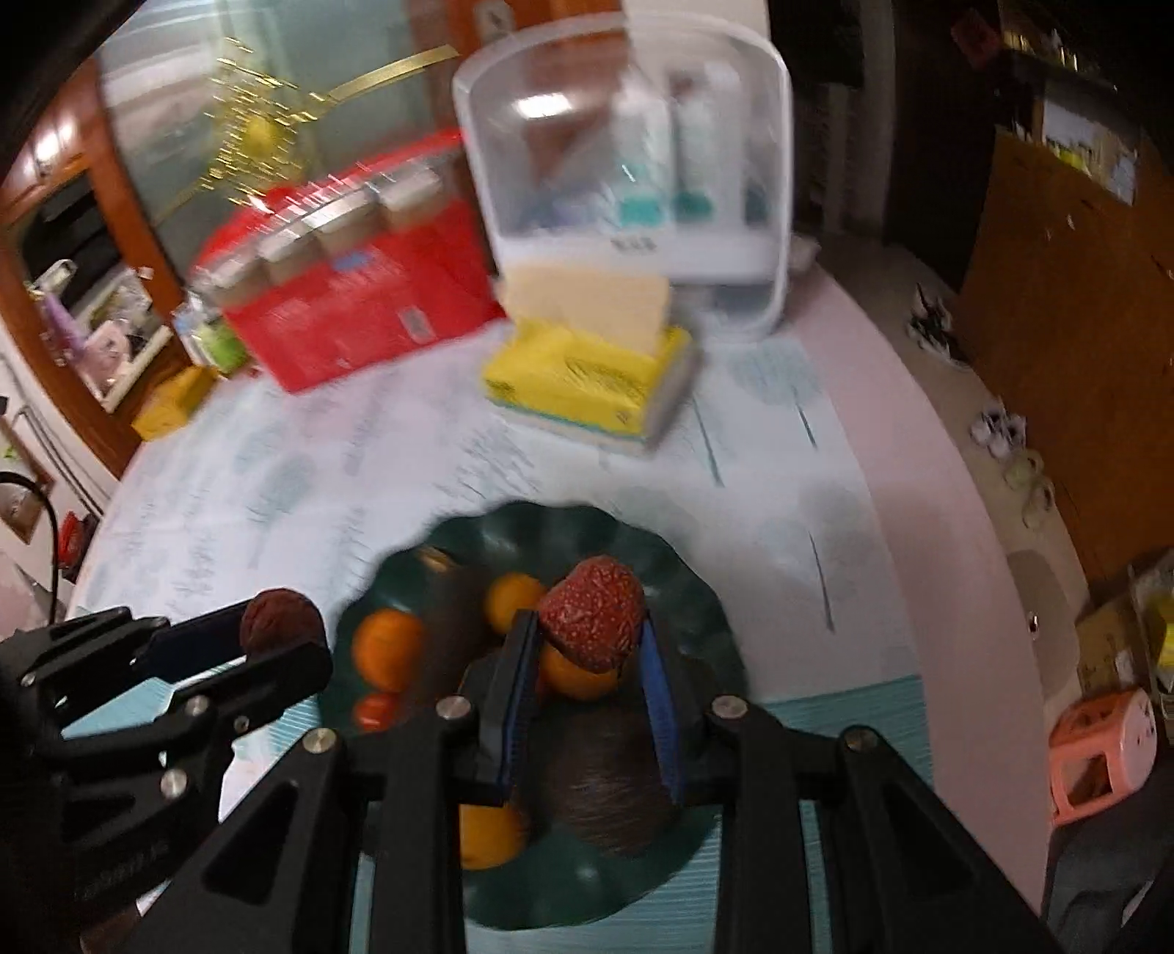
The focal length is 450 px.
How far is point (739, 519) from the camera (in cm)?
27.0
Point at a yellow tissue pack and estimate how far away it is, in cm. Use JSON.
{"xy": [572, 382], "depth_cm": 28.9}
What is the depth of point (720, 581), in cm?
24.8
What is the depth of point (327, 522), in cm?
31.8
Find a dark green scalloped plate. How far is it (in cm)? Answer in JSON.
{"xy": [560, 882], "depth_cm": 15.2}
